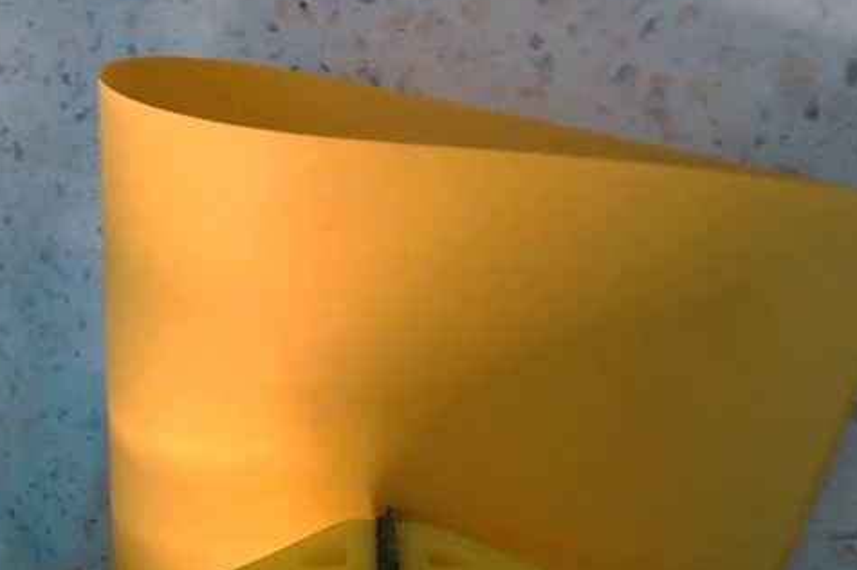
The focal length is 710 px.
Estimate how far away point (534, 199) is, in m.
0.081
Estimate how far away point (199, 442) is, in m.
0.108
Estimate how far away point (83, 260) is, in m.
0.135
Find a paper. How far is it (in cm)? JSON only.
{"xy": [585, 350], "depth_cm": 8.2}
